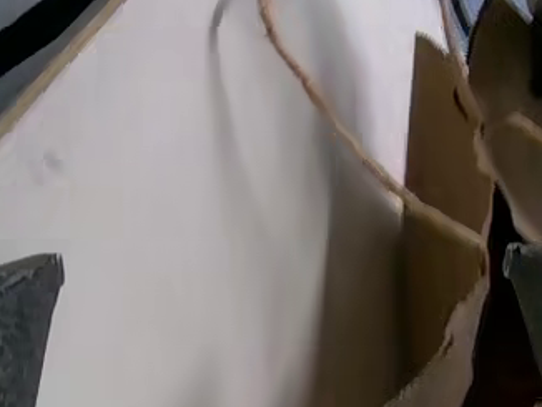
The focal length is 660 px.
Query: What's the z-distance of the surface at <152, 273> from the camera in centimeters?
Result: ~13.4 centimeters
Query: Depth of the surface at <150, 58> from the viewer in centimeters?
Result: ~16.2 centimeters
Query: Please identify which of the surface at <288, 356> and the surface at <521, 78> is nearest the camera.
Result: The surface at <288, 356>
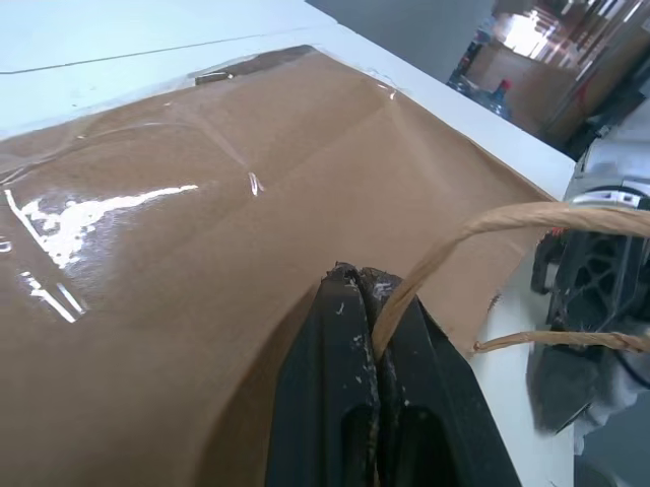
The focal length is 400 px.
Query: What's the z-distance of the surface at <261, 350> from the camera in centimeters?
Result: ~9.2 centimeters
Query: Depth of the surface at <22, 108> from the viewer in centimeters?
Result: ~19.6 centimeters
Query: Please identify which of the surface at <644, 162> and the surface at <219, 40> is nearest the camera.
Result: The surface at <644, 162>
